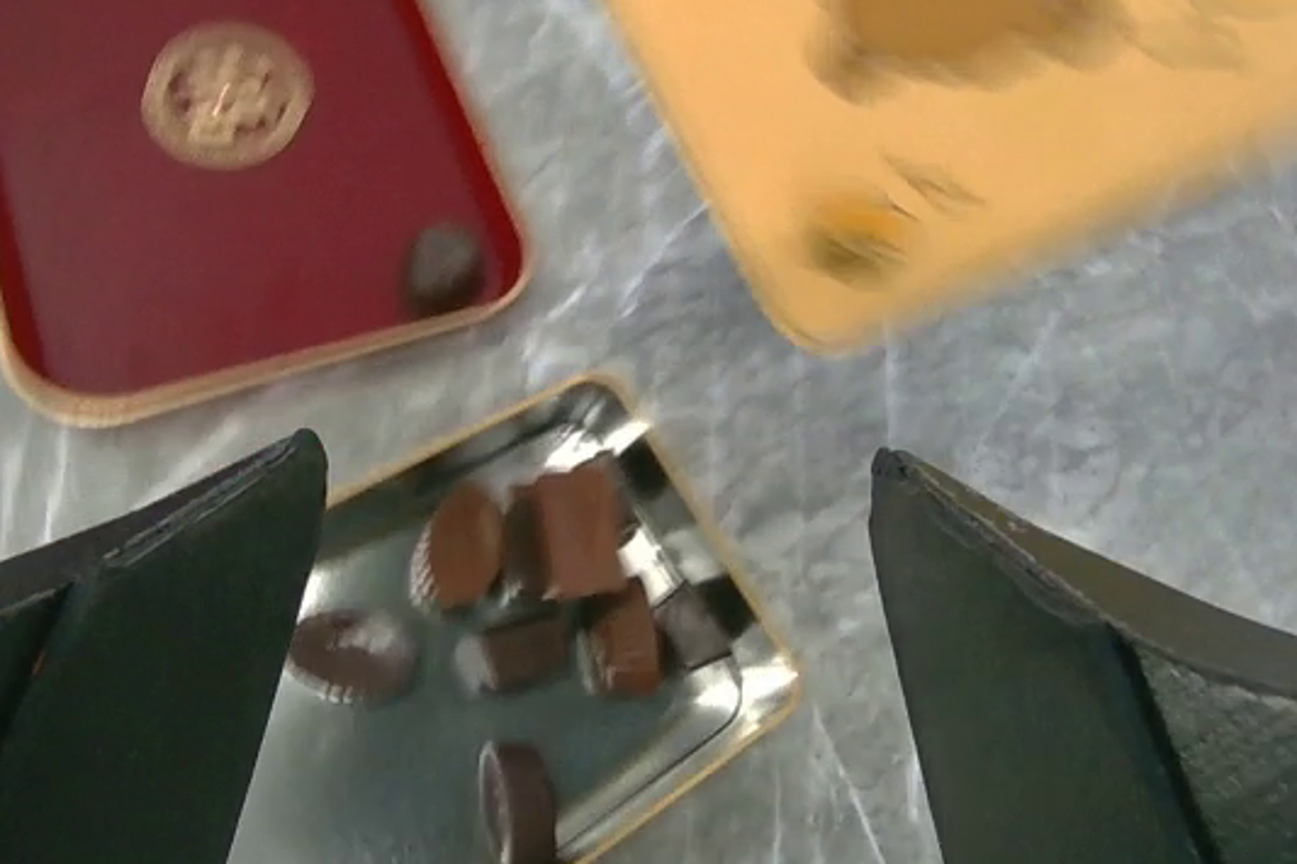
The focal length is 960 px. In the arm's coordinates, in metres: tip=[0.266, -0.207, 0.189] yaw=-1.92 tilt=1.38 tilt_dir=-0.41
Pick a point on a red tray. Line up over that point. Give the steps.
Red tray: pixel (193, 222)
Going straight down, the gripper lands at: (464, 646)
Offset right in the picture ≈ -0.106 m
Offset up in the picture ≈ 0.136 m
Picture right, in the arm's axes = (cos(yaw), sin(yaw)) = (cos(-1.92), sin(-1.92)) = (-0.342, -0.940)
Picture up, in the arm's axes = (-sin(yaw), cos(yaw)) = (0.940, -0.342)
Move = offset right × picture right + offset up × picture up = -0.106 × (-0.342, -0.940) + 0.136 × (0.940, -0.342) = (0.164, 0.053) m
Goal = tip + move = (0.266, -0.207) + (0.164, 0.053) = (0.430, -0.154) m
Distance to move = √(0.164² + 0.053²) = 0.172 m
Lined up already (within 0.02 m)? 0.172 ≥ 0.02, so no
